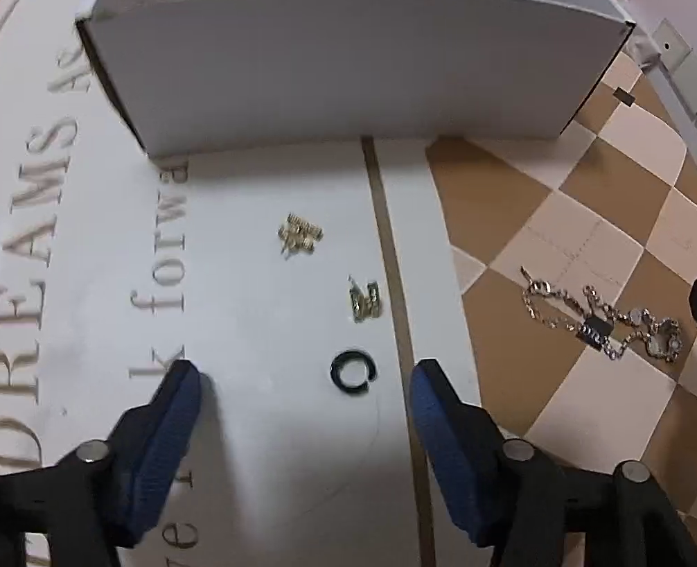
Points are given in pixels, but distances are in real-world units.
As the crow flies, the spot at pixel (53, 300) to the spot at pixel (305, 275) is 0.093 m.
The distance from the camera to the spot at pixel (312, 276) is 0.140 m.
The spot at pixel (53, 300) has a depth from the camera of 0.127 m.
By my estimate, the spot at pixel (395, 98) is 0.139 m from the camera.
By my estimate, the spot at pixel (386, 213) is 0.150 m from the camera.
